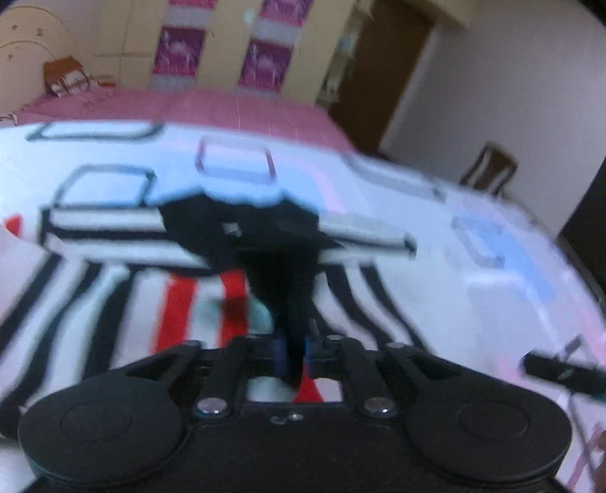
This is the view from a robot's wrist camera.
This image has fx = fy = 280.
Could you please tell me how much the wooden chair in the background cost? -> Sorry, the photo can't show that.
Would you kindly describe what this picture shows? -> A black gripper is over a striped piece of clothing on a pale patterned surface, with a pink-covered bed, cabinets, a door and a wooden chair in the room behind.
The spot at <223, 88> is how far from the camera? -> Estimated at 2.012m.
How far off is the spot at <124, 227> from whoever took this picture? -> It's roughly 0.208m from the lens.
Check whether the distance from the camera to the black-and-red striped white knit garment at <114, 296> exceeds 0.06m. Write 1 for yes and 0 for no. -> 1
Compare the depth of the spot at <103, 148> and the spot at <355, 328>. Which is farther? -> the spot at <103, 148>
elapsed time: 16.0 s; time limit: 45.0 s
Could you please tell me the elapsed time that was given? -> 16.0 s
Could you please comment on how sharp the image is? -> The image is rather soft and blurry overall.
